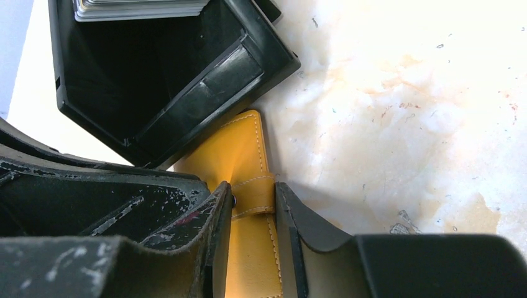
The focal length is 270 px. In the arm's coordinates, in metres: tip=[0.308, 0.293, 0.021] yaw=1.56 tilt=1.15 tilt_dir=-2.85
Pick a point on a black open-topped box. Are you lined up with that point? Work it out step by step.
Black open-topped box: pixel (160, 77)
Spot straight below the gripper: (256, 187)
Offset right in the image ≈ -0.098 m
Offset up in the image ≈ 0.093 m
Image right, in the arm's axes = (cos(yaw), sin(yaw)) = (cos(1.56), sin(1.56)) = (0.011, 1.000)
Image up, in the arm's axes = (-sin(yaw), cos(yaw)) = (-1.000, 0.011)
Move = offset right · image right + offset up · image up = -0.098 · (0.011, 1.000) + 0.093 · (-1.000, 0.011) = (-0.094, -0.097) m
Target = tip + move = (0.308, 0.293) + (-0.094, -0.097) = (0.214, 0.196) m
Distance to move = √((-0.094)² + (-0.097)²) = 0.135 m
Lined up (within 0.02 m)? 0.135 ≥ 0.02, so no
